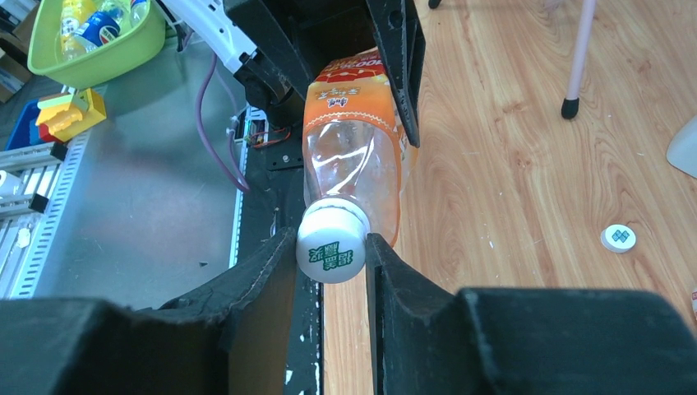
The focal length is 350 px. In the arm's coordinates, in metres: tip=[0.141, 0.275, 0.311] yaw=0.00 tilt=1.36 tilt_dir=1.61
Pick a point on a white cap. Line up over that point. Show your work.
White cap: at (330, 245)
Where the gripper would land: (330, 238)
Offset right in the image ~ 0.001 m
Offset up in the image ~ -0.006 m
Image right, in the arm's axes = (cos(yaw), sin(yaw)) = (cos(0.00), sin(0.00)) = (1.000, 0.000)
Image up, in the arm's axes = (-sin(yaw), cos(yaw)) = (0.000, 1.000)
Move = offset right * image right + offset up * image up = 0.001 * (1.000, 0.000) + (-0.006) * (0.000, 1.000) = (0.001, -0.006) m
Target = tip + move = (0.141, 0.275) + (0.001, -0.006) = (0.142, 0.269) m
Distance to move = sqrt(0.001**2 + (-0.006)**2) = 0.006 m
Lined up before the move (within 0.02 m)? 0.006 < 0.02, so yes
